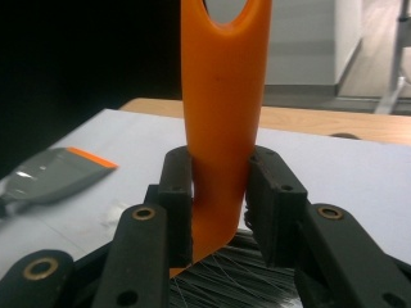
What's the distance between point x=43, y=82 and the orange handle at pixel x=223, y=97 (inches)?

36.3 inches

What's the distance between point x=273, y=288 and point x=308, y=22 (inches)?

56.2 inches

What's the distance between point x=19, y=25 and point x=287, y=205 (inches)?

37.6 inches

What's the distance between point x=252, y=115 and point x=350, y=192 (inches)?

10.7 inches

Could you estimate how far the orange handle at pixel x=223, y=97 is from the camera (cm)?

8.2 centimeters

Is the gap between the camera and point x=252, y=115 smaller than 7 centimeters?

no

